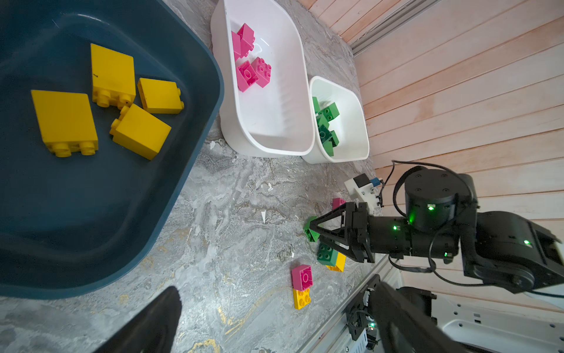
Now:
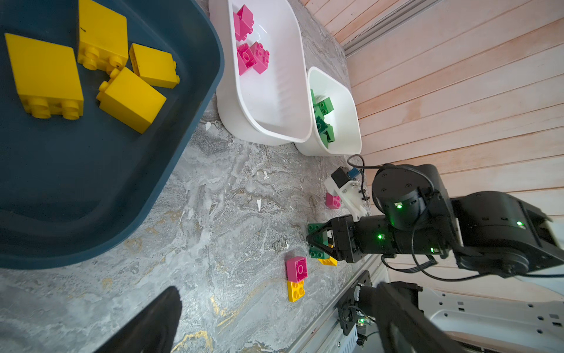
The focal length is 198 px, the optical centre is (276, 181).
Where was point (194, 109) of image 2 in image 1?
[196, 137]
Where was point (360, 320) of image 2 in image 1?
[371, 325]
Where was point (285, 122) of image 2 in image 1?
[288, 133]
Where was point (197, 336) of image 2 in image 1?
[206, 345]
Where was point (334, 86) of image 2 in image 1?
[339, 91]
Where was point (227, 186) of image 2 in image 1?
[232, 201]
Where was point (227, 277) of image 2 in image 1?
[233, 288]
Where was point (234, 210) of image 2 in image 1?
[239, 223]
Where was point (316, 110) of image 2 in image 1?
[320, 117]
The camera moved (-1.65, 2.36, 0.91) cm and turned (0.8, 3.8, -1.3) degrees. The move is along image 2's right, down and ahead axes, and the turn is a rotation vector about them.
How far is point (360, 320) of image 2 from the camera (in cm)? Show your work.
In image 1: (371, 325)
Lens distortion: small, but non-square pixels can throw off triangulation
Depth ≈ 49.9 cm
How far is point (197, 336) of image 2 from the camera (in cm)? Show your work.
In image 1: (206, 345)
Lens distortion: small, but non-square pixels can throw off triangulation
Depth ≈ 22.1 cm
